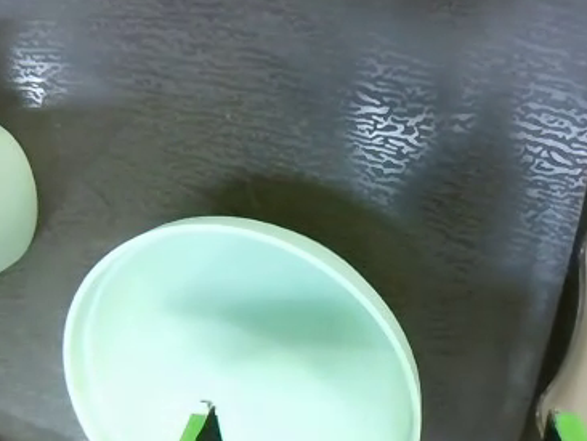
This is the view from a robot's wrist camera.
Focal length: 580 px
Check which of the surface at x=121, y=156 and the surface at x=5, y=371 is farther from the camera.
A) the surface at x=5, y=371 B) the surface at x=121, y=156
Answer: A
Check which of the mint bowl at x=241, y=363 and the surface at x=566, y=167 is farther from the camera.
A) the surface at x=566, y=167 B) the mint bowl at x=241, y=363
Answer: B
Give an estimate of the distance between the mint bowl at x=241, y=363 and the surface at x=566, y=167.
A) 21.7 cm B) 13.2 cm
Answer: B
Along the viewing direction, how far away is the surface at x=414, y=121?
A) 18.1 cm B) 33.6 cm C) 62.2 cm
Answer: A
